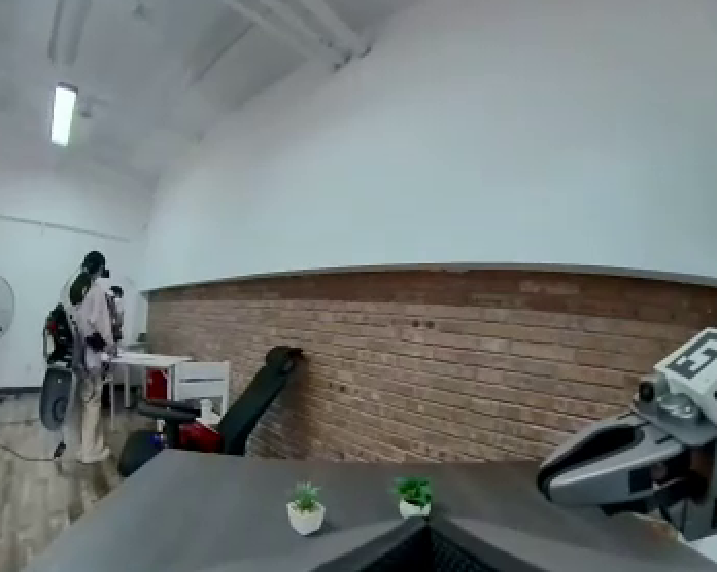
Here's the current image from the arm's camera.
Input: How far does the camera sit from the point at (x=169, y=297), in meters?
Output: 3.619 meters
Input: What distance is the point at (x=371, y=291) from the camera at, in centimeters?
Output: 152.4 centimeters
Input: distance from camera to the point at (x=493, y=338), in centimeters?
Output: 108.0 centimeters
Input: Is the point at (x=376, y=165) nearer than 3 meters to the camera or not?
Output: Yes
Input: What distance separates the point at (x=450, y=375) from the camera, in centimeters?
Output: 116.1 centimeters
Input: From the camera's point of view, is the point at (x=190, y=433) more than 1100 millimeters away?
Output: Yes
